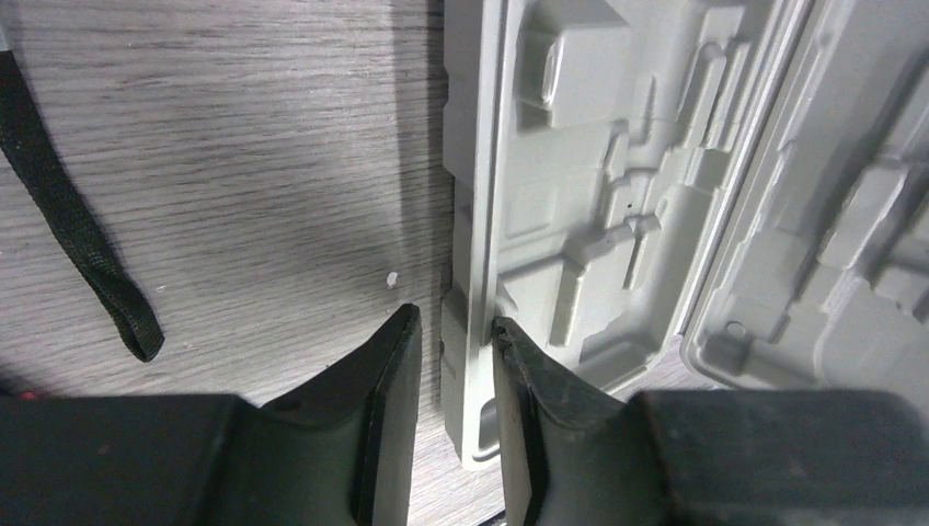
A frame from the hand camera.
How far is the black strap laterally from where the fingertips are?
2.9 inches left
